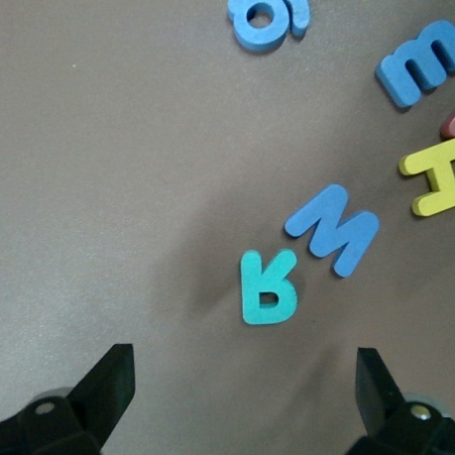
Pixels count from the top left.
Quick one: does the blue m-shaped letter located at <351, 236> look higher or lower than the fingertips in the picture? higher
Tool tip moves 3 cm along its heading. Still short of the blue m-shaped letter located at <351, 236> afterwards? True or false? false
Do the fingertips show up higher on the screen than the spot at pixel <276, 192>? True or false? false
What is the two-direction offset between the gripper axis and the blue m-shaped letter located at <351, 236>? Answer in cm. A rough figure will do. right: 5; up: 5
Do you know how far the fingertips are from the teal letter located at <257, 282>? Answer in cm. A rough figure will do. 4
